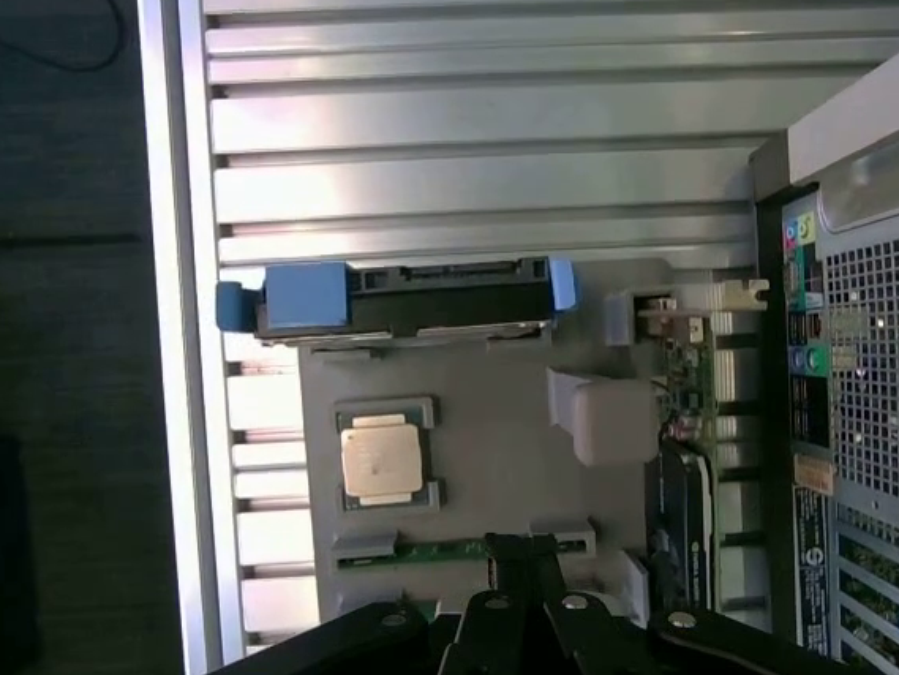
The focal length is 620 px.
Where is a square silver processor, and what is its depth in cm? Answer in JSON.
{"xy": [383, 462], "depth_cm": 34.3}
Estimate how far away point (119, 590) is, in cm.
121.8
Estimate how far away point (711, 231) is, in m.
0.368
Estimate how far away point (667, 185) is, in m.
0.365
